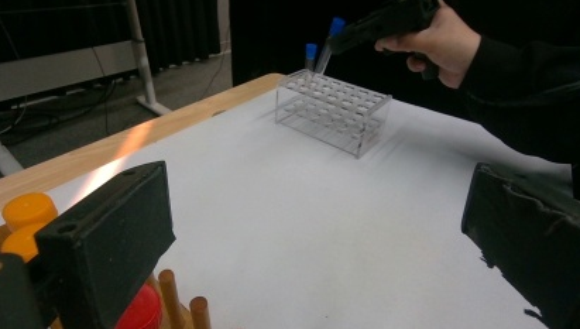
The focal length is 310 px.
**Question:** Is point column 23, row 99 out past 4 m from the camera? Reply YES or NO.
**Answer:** NO

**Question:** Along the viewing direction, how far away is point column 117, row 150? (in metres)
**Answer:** 0.452

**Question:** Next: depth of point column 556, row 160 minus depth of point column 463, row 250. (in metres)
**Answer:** 0.073

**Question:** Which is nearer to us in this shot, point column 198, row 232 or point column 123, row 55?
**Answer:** point column 198, row 232

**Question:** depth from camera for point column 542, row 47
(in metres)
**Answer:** 0.343

